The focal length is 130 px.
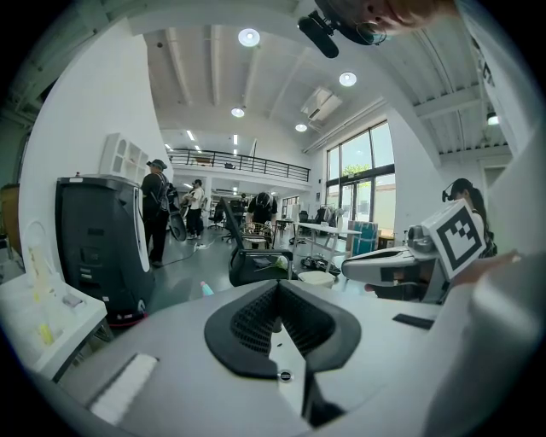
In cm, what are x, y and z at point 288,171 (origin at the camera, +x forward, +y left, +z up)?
(624.7, -71.6, 235.2)

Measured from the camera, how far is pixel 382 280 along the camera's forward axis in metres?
0.125

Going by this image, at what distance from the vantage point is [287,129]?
19.173 ft

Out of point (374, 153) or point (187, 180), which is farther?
point (187, 180)

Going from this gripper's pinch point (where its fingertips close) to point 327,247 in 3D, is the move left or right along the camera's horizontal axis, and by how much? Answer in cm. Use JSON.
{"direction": "right", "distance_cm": 80.0}

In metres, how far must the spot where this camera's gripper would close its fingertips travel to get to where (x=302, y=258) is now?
2.635

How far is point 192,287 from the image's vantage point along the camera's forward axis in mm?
1216

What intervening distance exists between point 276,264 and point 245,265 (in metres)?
0.258

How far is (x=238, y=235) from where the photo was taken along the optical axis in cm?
78.5

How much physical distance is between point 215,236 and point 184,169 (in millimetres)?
3623

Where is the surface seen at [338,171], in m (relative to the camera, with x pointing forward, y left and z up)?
(5.233, -2.844, 2.086)

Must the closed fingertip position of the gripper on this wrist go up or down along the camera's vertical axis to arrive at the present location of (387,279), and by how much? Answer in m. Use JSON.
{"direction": "down", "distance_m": 0.023}

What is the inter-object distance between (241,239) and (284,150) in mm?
6439

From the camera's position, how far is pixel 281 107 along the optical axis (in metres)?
4.622

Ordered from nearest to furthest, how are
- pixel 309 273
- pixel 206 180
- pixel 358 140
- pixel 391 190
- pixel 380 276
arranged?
pixel 380 276, pixel 309 273, pixel 391 190, pixel 358 140, pixel 206 180

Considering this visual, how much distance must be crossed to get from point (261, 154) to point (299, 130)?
2.102 m

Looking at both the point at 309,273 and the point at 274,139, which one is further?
the point at 274,139

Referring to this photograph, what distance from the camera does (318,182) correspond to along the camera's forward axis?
5.959m

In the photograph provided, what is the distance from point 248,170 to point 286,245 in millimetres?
4091

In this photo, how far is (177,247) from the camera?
2.245 meters

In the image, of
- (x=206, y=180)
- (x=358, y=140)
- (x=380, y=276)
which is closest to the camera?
(x=380, y=276)

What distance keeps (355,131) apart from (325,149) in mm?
1736

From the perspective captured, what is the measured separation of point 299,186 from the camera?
6.311 m

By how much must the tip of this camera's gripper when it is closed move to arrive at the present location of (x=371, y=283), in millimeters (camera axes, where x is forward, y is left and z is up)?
(27, -121, -35)

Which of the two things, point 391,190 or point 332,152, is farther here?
point 332,152

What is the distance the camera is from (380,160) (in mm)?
3347

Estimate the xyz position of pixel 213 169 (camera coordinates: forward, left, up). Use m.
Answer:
(5.125, 2.652, 2.112)
